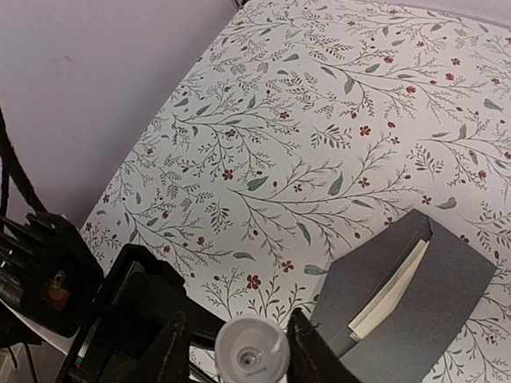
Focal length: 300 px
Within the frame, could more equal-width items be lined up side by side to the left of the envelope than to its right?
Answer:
yes
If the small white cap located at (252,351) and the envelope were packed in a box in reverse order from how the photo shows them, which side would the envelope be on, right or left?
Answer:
left
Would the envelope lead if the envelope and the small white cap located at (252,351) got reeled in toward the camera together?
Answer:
no
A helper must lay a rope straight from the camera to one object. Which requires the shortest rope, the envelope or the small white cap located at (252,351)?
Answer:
the small white cap
